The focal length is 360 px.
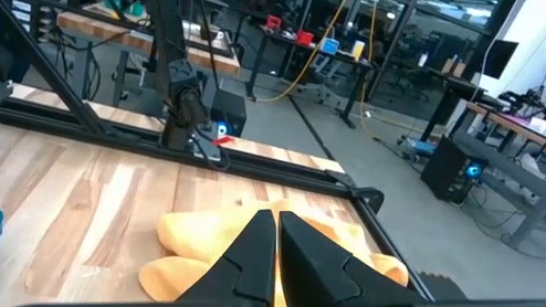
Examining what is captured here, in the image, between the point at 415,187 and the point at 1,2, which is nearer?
the point at 1,2

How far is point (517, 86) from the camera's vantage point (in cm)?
404.4

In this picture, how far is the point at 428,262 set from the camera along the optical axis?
2.285 m

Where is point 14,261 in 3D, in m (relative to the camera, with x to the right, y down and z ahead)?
(-0.267, 0.111, 0.350)

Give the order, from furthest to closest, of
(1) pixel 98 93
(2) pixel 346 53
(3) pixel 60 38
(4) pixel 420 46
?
1. (4) pixel 420 46
2. (2) pixel 346 53
3. (1) pixel 98 93
4. (3) pixel 60 38

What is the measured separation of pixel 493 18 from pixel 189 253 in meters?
5.382

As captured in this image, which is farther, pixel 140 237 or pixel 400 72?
pixel 400 72

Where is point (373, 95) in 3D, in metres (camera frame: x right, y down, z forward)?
(1.356, -0.789, 5.042)

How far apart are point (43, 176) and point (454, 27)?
520.9 cm

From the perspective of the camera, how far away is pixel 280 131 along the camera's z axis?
3.511 m

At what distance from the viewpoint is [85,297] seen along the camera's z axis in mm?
343

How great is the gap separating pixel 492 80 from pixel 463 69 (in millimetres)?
299

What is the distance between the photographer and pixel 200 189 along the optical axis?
594 mm

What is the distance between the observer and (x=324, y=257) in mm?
75

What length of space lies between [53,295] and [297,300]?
13.79 inches

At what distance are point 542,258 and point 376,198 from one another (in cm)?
295.2

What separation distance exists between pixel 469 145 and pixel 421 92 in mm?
1719

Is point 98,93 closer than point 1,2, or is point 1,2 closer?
point 1,2

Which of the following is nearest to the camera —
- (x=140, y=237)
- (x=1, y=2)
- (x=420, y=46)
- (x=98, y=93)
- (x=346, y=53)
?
(x=140, y=237)

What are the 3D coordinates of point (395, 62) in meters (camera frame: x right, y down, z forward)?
(1.630, -1.221, 4.982)

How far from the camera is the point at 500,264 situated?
2.585 metres

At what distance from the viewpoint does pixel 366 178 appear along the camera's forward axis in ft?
10.468

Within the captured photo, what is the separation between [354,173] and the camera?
3180mm
